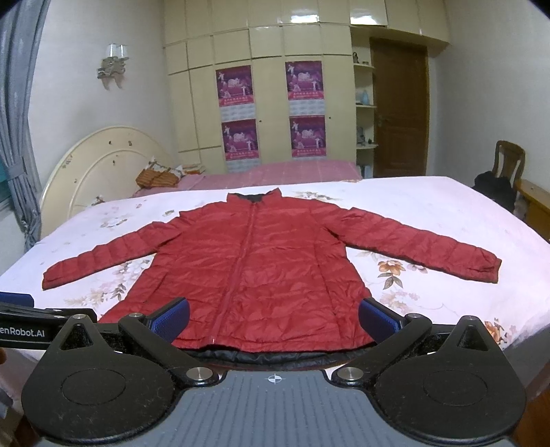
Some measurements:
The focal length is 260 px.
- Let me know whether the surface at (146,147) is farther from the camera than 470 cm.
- Nope.
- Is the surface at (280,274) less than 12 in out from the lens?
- Nope.
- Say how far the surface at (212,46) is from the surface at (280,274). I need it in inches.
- 104.2 in.
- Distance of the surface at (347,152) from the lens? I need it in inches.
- 99.2 in.
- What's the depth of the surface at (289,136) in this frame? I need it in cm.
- 247.4 cm.
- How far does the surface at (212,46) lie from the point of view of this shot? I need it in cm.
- 200.5 cm.
